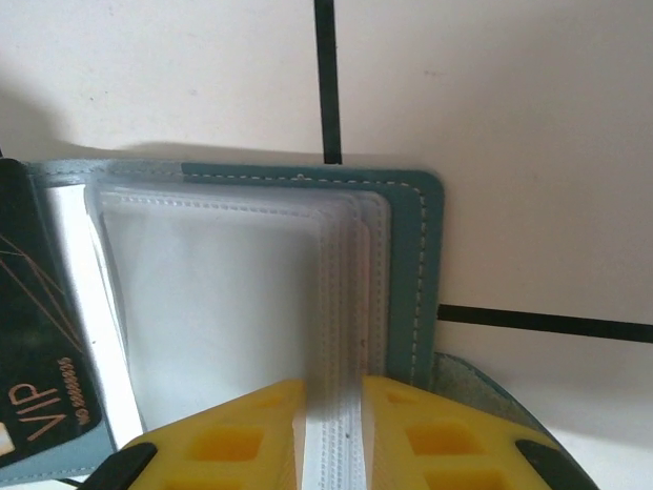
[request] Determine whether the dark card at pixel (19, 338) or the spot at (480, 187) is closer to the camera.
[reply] the spot at (480, 187)
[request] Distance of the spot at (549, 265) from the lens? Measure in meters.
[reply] ~0.078 meters
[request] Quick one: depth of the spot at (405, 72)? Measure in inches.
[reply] ~2.9 inches
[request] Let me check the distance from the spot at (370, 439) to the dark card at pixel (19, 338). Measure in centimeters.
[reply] ~9.4 centimeters
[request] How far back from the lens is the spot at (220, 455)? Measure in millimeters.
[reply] ~70 millimeters
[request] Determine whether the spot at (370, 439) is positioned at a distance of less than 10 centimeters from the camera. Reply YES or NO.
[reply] YES
